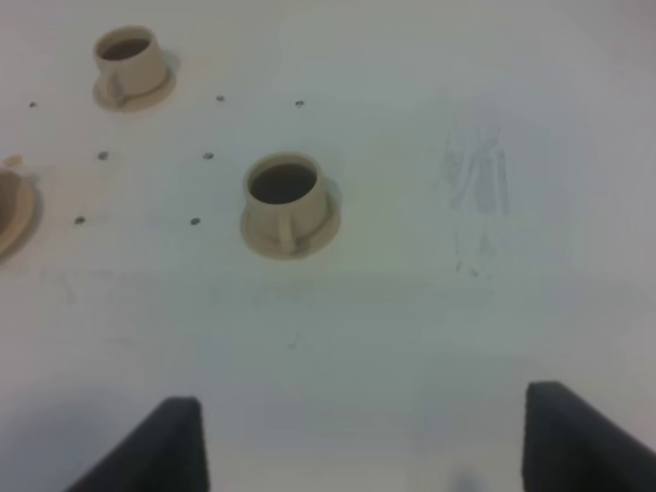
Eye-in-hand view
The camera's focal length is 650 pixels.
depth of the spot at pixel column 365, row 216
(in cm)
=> That's 46.3 centimetres.
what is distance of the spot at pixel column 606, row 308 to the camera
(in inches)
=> The camera is 15.6 inches from the spot at pixel column 606, row 308.
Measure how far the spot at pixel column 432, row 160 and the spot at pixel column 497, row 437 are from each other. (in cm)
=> approx 22.0 centimetres
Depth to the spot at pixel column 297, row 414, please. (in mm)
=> That's 371 millimetres.
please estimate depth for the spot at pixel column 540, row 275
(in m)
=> About 0.416 metres from the camera.
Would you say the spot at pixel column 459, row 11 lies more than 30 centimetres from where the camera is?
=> Yes
